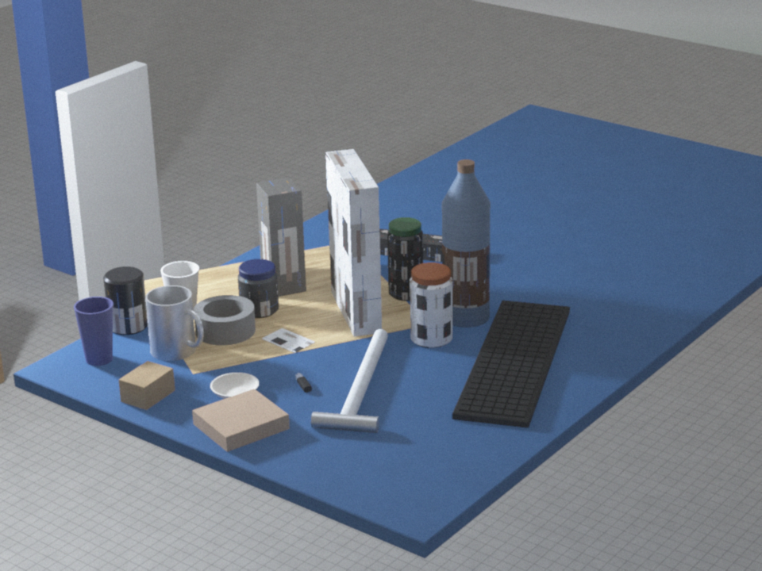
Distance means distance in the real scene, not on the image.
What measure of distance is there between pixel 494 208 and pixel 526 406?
0.876 m

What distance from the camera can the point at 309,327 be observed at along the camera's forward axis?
313.6 cm

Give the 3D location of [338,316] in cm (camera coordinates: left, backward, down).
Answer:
(8.0, -317.7, 5.8)

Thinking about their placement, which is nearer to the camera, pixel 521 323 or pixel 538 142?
pixel 521 323

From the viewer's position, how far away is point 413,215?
3596mm

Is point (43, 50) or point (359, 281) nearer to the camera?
point (359, 281)

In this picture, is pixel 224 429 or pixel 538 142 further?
pixel 538 142

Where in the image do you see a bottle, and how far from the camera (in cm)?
(467, 247), 305.3 cm

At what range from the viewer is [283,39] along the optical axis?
25.402ft

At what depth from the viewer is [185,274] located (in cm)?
321.1

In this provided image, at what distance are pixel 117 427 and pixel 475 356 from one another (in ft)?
2.124

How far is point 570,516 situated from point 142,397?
1.637 metres

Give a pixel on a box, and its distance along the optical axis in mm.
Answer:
(282,232), 3202 mm

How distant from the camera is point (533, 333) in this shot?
3061 millimetres

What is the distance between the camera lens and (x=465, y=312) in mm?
3112

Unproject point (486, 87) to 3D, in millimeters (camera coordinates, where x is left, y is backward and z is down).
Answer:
(-445, -7083, -831)

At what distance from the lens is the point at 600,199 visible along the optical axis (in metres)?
3.651

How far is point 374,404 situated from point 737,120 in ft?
13.555

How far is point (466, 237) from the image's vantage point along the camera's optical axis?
9.989ft
